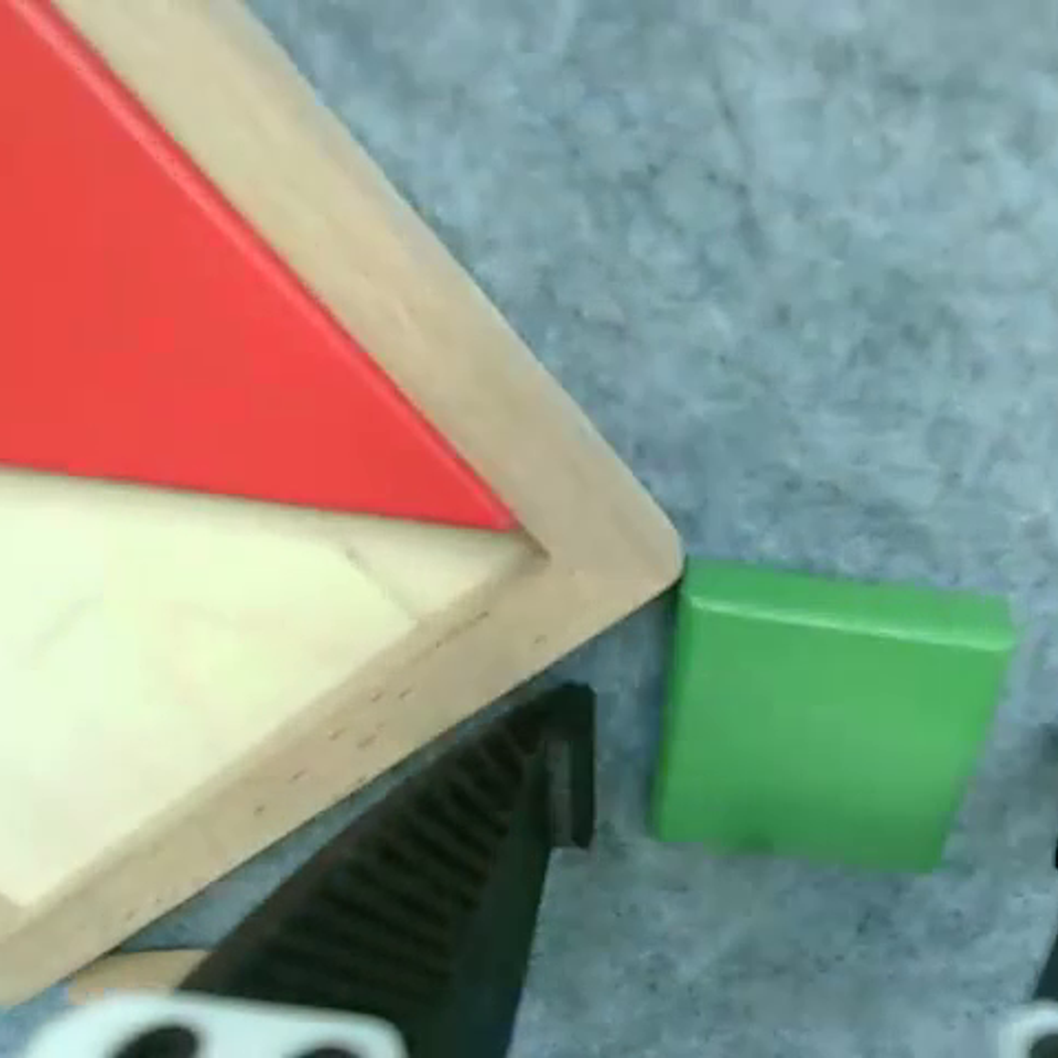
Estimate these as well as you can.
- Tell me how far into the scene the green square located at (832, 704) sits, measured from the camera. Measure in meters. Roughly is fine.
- 0.11 meters
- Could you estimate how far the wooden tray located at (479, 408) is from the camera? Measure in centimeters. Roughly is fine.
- 10 centimeters
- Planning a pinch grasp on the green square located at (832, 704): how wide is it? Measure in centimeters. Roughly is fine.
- 4 centimeters
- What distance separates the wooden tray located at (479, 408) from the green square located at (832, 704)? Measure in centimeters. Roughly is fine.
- 5 centimeters
